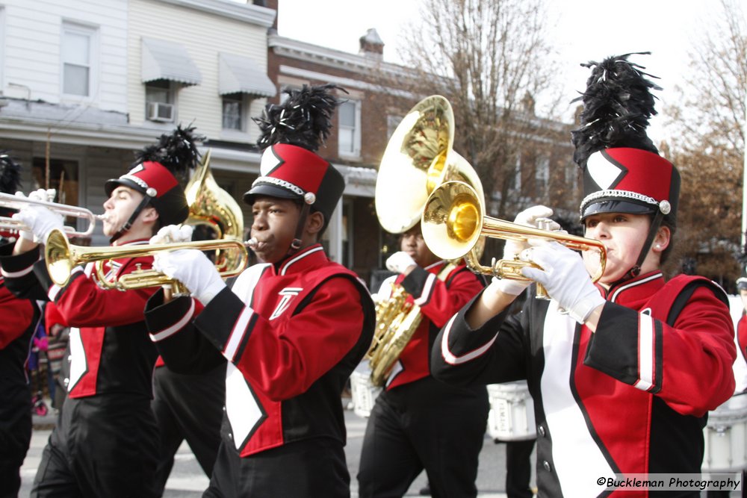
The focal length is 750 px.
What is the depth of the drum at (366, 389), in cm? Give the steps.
Edges: (363, 359), (367, 418)
Actual span ≈ 40.7 cm
Apparent span = √((367 - 363)² + (418 - 359)²) = 59 px
Depth = focal length · actual span / apparent span = 750 · 40.7 / 59 = 517.4 cm
